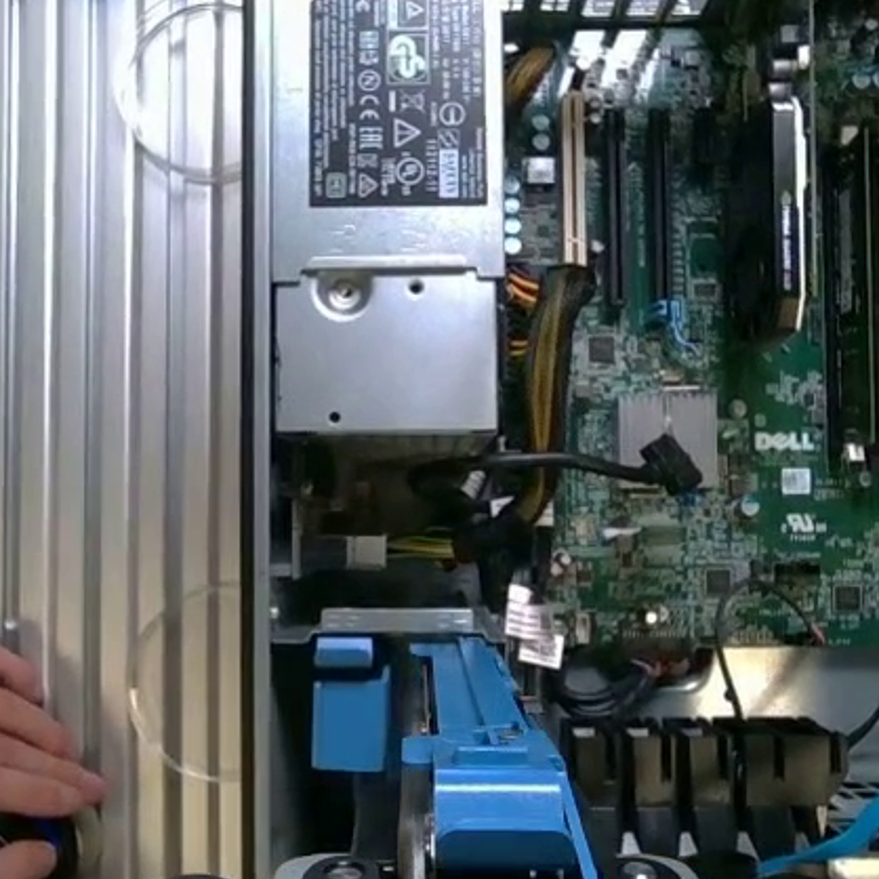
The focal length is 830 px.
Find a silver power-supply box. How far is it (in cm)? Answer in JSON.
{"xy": [385, 91], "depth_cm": 23.5}
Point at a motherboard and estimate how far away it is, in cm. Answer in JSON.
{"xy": [877, 402], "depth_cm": 36.4}
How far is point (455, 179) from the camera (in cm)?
23.4
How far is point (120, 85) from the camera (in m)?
0.41
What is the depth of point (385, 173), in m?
0.23
